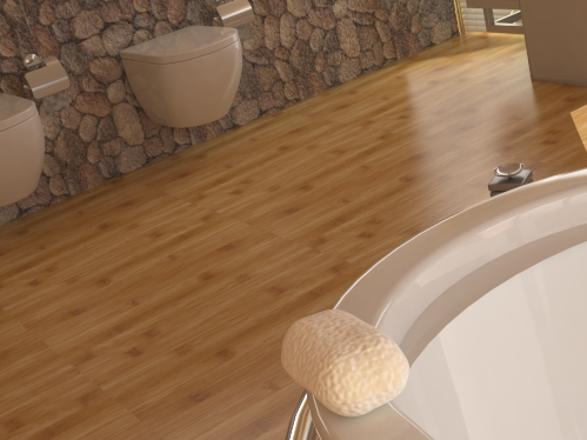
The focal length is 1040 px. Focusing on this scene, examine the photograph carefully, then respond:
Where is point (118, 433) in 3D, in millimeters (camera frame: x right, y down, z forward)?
(-428, 522, 2547)

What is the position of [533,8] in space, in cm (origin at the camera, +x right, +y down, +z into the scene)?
(97, -85, 422)

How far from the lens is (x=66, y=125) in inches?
172

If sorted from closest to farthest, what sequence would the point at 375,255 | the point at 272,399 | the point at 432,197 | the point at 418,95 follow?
the point at 272,399, the point at 375,255, the point at 432,197, the point at 418,95

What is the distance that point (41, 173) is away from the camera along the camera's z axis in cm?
434

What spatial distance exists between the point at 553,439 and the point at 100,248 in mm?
2515

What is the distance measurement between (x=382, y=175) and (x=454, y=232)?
91.6 inches

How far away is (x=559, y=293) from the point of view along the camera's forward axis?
59.3 inches

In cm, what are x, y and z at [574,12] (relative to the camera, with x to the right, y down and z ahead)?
(109, -80, 404)

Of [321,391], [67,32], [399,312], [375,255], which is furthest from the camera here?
[67,32]

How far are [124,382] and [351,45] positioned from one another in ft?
8.83

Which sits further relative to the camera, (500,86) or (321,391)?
(500,86)

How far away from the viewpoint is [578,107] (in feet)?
12.9

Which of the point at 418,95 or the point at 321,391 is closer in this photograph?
the point at 321,391

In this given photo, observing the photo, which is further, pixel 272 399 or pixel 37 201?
pixel 37 201

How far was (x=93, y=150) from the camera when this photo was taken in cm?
444

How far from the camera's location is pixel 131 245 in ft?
12.3

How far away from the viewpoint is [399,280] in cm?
135

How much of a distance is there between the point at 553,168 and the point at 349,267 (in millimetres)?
826

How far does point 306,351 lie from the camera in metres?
1.10

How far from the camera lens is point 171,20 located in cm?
452

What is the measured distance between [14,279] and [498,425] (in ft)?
8.45

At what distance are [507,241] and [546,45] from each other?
2958 mm
